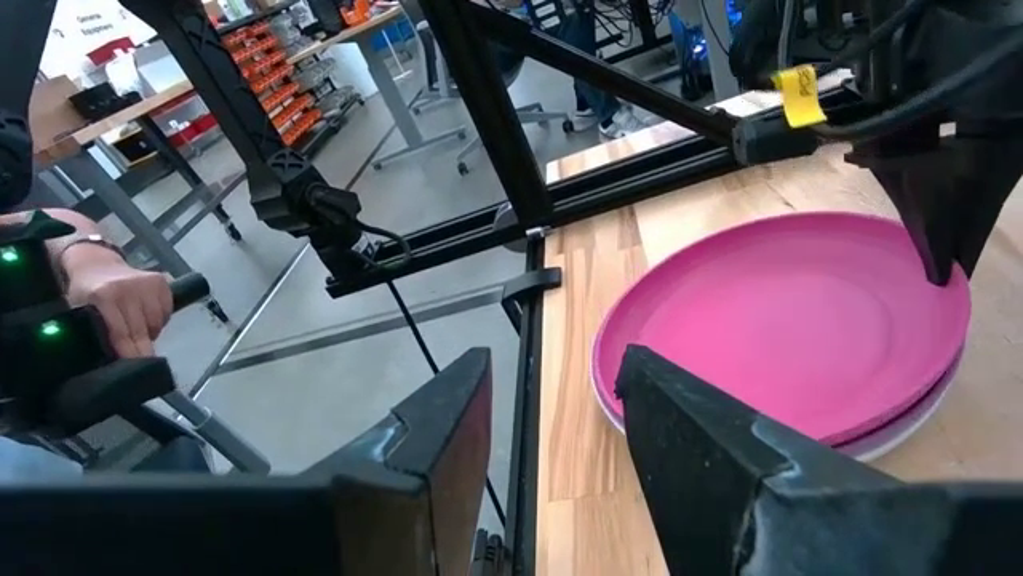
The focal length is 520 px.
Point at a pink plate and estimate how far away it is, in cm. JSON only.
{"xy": [793, 309], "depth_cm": 30.8}
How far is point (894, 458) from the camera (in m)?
0.250
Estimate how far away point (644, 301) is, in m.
0.366
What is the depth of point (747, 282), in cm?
34.6
